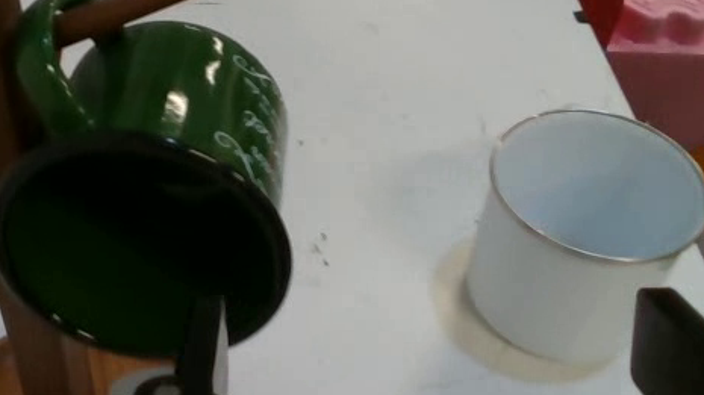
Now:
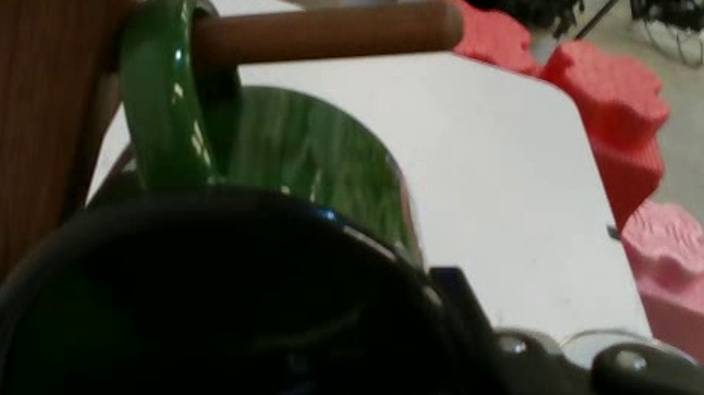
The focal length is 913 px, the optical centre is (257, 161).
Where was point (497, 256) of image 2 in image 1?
[472, 70]
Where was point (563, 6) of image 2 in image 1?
out of view
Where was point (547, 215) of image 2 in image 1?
[514, 19]
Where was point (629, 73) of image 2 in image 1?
out of view
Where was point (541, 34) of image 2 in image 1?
out of view
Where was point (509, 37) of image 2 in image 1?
out of view
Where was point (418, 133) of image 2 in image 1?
out of view
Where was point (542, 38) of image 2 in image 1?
out of view
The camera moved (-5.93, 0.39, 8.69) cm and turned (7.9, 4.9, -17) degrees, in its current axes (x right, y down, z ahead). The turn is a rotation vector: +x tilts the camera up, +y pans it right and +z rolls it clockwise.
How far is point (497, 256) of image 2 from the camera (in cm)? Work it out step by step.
In image 1: (472, 70)
Lens distortion: small
Without the rotation = (472, 70) rotated by (-7.9, -4.9, 17) degrees = (390, 249)
Parallax in x = 390 - 497 = -107 px
Pixels from centre = 390 - 257 = 133 px
Depth = (focal length × move right - pixels from centre × move ahead) / parallax = (913 × (-5.93) - 133 × 8.69) / (-107) = (-5414.09 - 1155.77) / (-107) = -6569.86 / (-107) = 61.4 cm
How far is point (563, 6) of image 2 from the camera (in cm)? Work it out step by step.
In image 1: out of view, so can't triangulate
Depth by eye ≈ 207.0 cm
